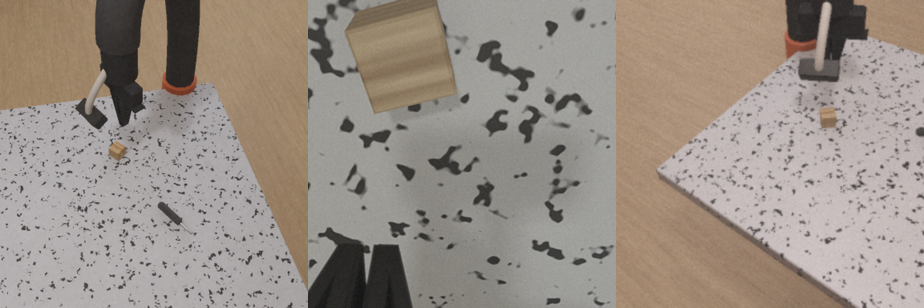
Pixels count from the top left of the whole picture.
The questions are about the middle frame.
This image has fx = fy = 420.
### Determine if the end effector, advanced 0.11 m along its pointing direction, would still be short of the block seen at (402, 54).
no

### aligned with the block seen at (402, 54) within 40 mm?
yes

